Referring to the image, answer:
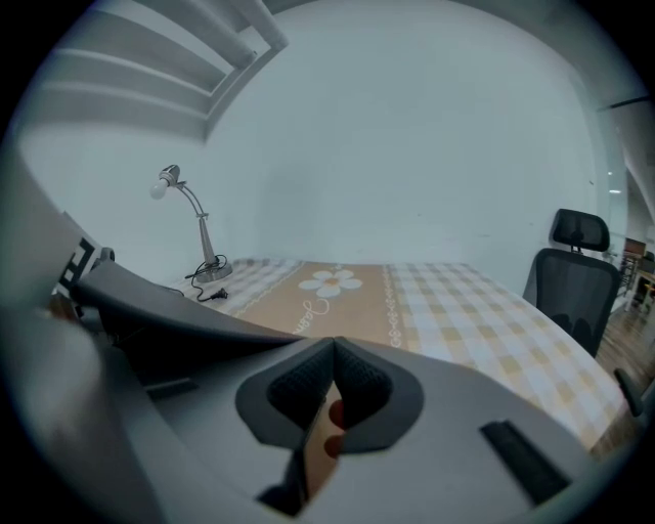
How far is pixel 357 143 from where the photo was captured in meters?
0.464

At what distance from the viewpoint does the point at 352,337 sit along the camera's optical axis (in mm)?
226

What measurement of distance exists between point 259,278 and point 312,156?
48.7cm

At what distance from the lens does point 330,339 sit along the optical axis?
0.330 feet

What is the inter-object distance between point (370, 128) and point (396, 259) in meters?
0.487

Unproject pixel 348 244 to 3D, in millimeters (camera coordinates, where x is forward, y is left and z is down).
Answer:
(574, -61, -63)

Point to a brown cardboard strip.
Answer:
(319, 446)

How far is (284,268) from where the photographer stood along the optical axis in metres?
0.578

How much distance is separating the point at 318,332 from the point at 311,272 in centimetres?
29.0

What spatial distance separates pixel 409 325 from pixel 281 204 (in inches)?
23.55

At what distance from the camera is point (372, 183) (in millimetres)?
495

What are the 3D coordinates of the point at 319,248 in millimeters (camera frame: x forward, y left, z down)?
(605, 49, -50)

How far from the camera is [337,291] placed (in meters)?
0.380

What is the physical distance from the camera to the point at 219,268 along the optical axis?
528mm

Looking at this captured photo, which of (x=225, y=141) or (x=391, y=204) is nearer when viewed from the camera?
(x=391, y=204)

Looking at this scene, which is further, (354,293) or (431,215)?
(431,215)

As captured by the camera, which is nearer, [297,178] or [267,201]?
[297,178]

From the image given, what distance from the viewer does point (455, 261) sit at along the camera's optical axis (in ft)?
1.626
